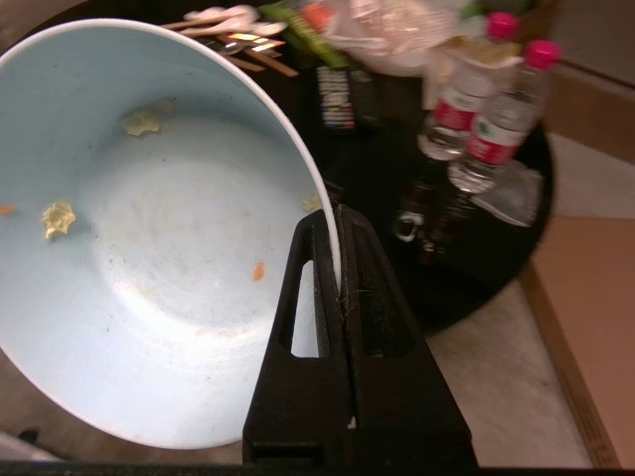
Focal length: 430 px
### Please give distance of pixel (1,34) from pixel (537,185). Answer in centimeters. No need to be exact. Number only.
114

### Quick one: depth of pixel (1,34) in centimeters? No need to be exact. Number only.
93

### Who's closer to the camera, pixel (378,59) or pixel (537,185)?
pixel (537,185)

